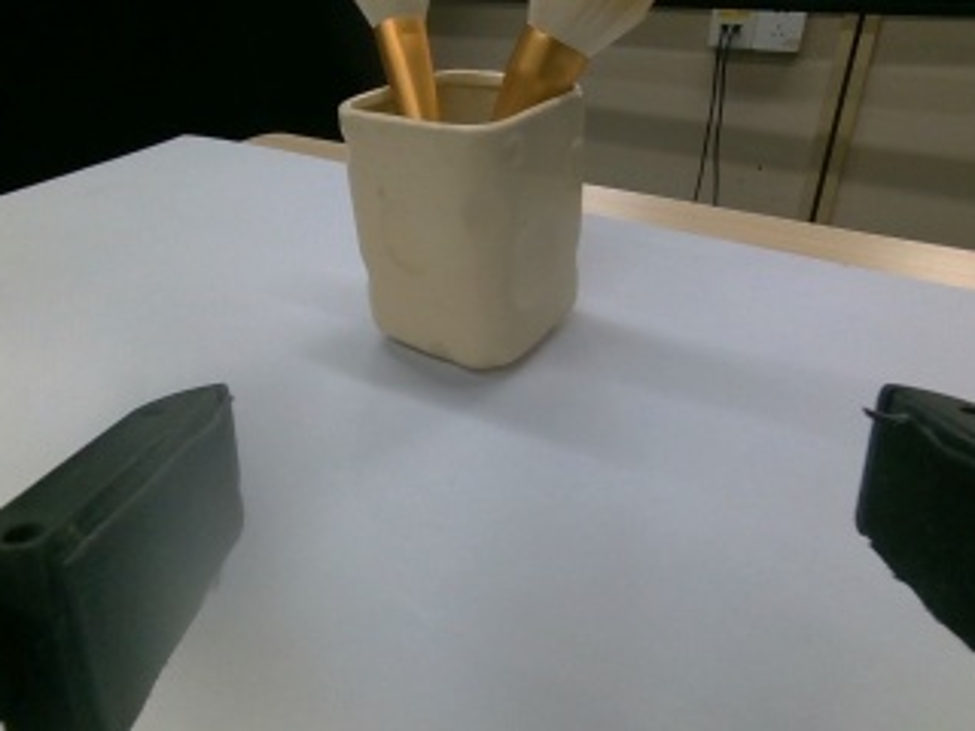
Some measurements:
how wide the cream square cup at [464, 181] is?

Just about 9.7 cm.

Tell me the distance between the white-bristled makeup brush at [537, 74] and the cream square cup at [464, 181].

~5.8 cm

